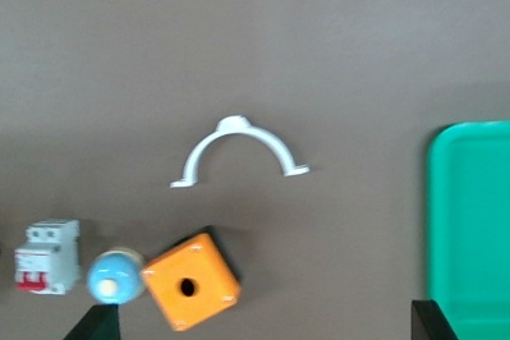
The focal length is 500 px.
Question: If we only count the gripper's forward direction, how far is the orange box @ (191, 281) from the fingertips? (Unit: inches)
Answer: approximately 13.9 in

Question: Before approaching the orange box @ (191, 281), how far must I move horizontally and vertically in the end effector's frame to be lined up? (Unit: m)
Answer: 0.101 m to the left; 0.144 m down

